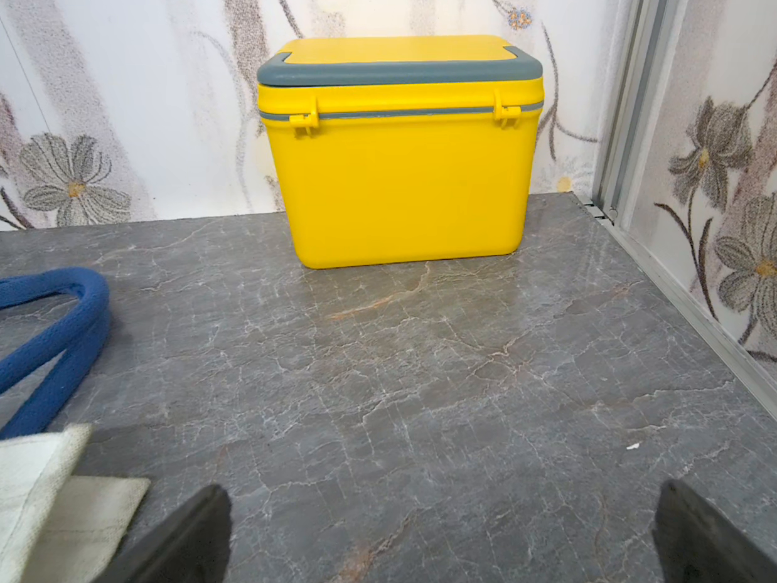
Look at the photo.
<question>In this camera frame, is the yellow box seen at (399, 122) above or below where the gripper is pointing, i.e. should it move up or down? Format: JSON</question>
<answer>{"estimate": "up"}</answer>
<question>what's the forward distance to the yellow box from the fingertips along the gripper's pointing direction
Use m. Format: JSON</question>
<answer>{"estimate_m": 0.264}</answer>
<question>The yellow box is on the left or the right of the end effector? Format: JSON</question>
<answer>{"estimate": "left"}</answer>
